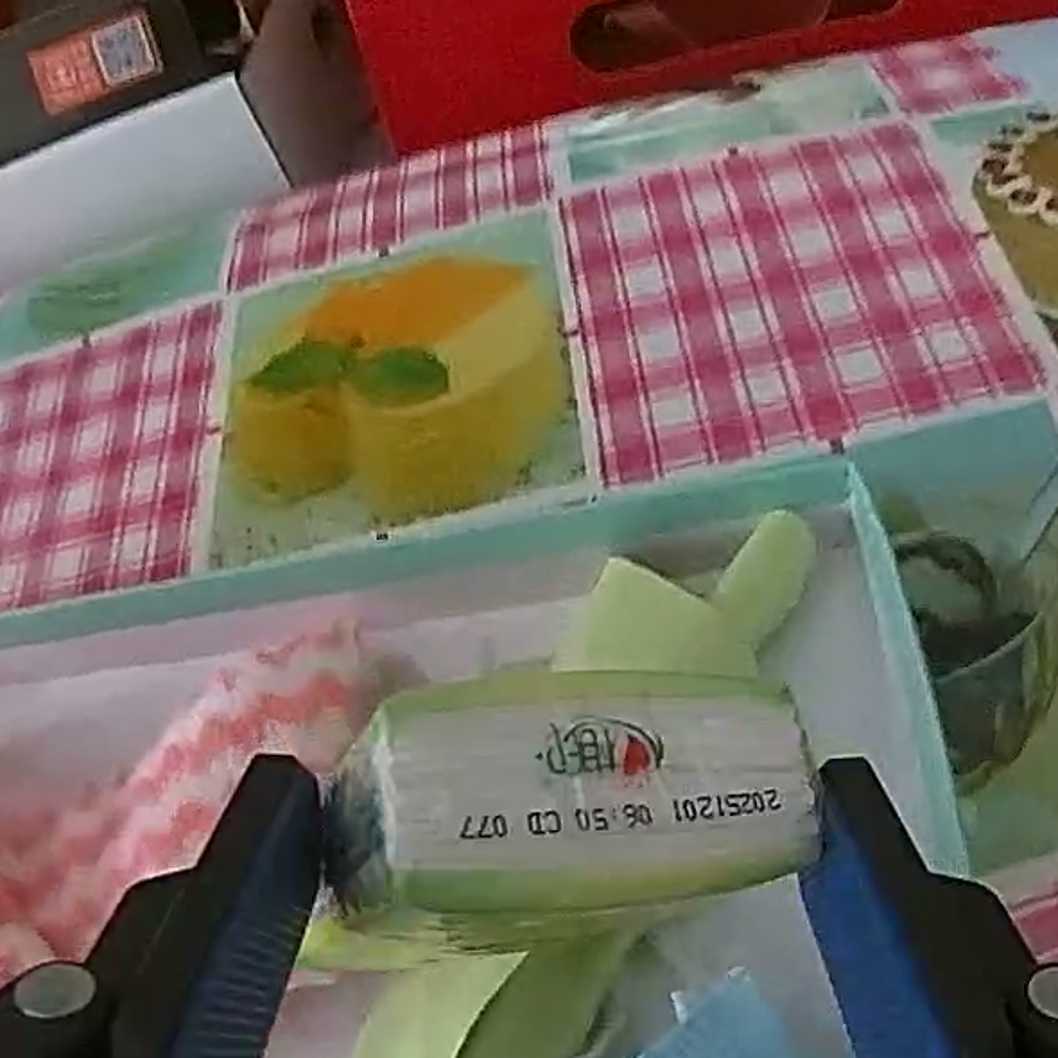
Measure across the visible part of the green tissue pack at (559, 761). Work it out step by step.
Physical size ≈ 2.5 cm
Edge pixels: (542, 668), (591, 931)
Size in the image = sqrt((591 - 542)^2 + (931 - 668)^2) = 268 px
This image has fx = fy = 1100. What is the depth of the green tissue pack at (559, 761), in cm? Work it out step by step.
Distance from the camera = focal length * physical size / size in the image = 1100 * 2.5 / 268 = 10.3 cm
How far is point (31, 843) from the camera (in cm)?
23.6
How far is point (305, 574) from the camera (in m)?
0.26
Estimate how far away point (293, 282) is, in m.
0.37
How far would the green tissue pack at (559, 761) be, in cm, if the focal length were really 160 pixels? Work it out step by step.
Distance from the camera = focal length * physical size / size in the image = 160 * 2.5 / 268 = 1.5 cm
